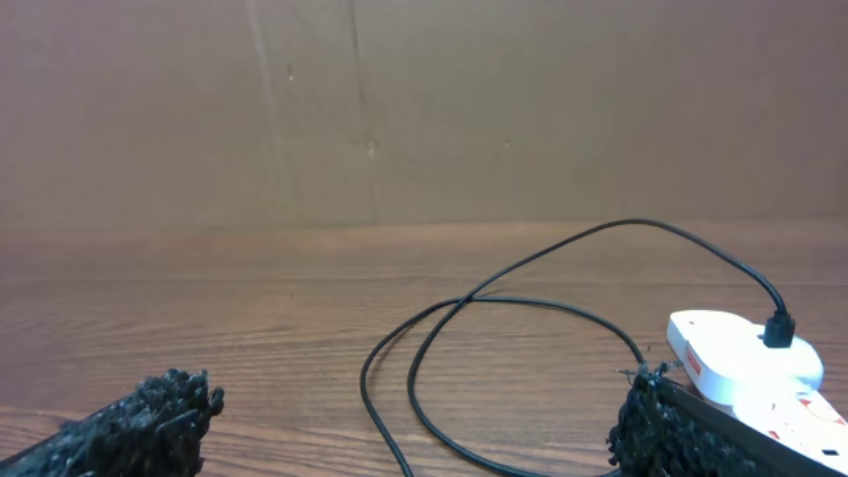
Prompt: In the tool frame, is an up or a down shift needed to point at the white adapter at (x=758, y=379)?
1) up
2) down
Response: 2) down

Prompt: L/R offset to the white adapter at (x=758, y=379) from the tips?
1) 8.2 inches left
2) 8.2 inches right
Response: 2) 8.2 inches right

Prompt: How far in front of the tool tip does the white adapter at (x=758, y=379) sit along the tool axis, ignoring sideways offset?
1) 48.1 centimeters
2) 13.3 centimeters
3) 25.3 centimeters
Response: 2) 13.3 centimeters

